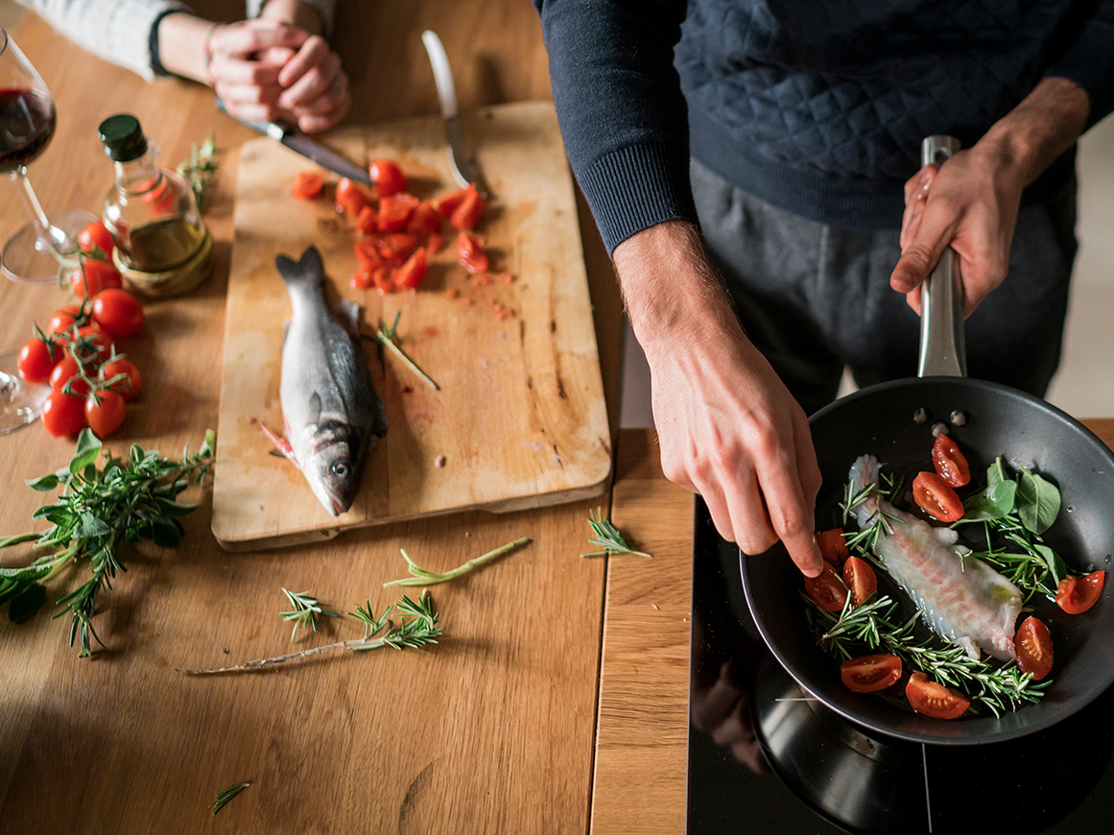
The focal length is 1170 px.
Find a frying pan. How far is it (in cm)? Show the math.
Position in the image: (982, 438)
Opposite edges: (925, 140), (1020, 736)
Size in the image = sqrt((1020 - 925)**2 + (736 - 140)**2) = 604 px
True size ~ 43.2 cm
Depth = focal length * true size / size in the image = 1170 * 43.2 / 604 = 83.7 cm
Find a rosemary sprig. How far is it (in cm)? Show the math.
Position in the image: (452, 573)
Opposite edges: (384, 584), (528, 543)
Size in the image = sqrt((528 - 384)**2 + (584 - 543)**2) = 150 px
True size ~ 11.2 cm
Depth = focal length * true size / size in the image = 1170 * 11.2 / 150 = 87.4 cm
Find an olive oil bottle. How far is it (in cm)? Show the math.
Position in the image: (153, 215)
Opposite edges: (115, 116), (181, 295)
Size in the image = sqrt((181 - 115)**2 + (295 - 116)**2) = 191 px
True size ~ 16.8 cm
Depth = focal length * true size / size in the image = 1170 * 16.8 / 191 = 102.9 cm
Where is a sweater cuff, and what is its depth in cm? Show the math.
Position in the image: (637, 189)
Opposite edges: (590, 208), (688, 172)
Size in the image = sqrt((688 - 590)**2 + (208 - 172)**2) = 104 px
True size ~ 7.4 cm
Depth = focal length * true size / size in the image = 1170 * 7.4 / 104 = 83.2 cm
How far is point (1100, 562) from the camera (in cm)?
83.5
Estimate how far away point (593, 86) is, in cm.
84.1
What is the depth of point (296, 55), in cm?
116.1
